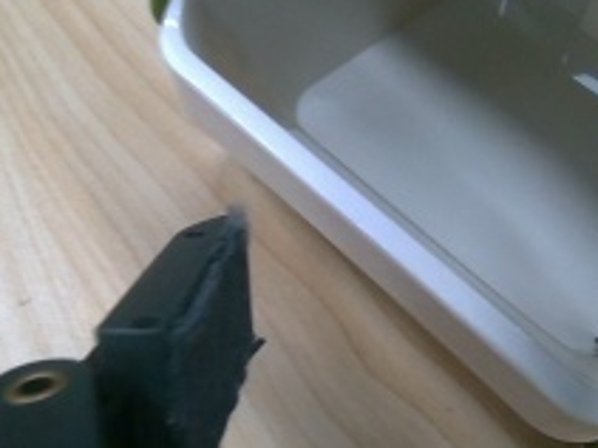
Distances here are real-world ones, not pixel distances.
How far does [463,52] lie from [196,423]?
0.611 feet

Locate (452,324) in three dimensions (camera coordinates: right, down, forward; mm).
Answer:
(29, 19, 114)

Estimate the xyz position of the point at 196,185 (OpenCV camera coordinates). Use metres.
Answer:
(-0.032, -0.012, 0.201)

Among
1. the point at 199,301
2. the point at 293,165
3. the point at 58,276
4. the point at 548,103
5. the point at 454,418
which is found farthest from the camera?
the point at 548,103

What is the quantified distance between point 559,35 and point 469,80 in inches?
1.74

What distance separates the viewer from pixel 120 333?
69 mm

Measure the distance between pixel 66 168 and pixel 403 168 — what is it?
10.7cm

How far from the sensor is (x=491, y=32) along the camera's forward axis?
0.747 feet

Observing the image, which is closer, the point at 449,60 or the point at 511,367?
the point at 511,367

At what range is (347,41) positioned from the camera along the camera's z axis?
209 millimetres

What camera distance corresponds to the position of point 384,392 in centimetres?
16.7

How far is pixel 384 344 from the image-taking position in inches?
6.85

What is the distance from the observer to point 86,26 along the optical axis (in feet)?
0.777

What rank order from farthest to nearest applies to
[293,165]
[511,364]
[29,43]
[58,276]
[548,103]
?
[29,43] > [548,103] > [58,276] > [293,165] > [511,364]

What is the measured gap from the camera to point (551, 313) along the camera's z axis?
173 mm

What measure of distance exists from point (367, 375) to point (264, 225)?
0.184 feet

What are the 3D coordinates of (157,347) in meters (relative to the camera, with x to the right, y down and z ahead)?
(-0.015, 0.013, 0.069)

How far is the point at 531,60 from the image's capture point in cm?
22.0

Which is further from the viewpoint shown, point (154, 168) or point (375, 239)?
point (154, 168)

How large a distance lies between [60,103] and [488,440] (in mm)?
174

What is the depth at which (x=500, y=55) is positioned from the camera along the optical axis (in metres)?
0.222

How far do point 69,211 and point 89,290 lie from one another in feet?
0.093

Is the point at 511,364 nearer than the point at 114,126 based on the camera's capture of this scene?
Yes
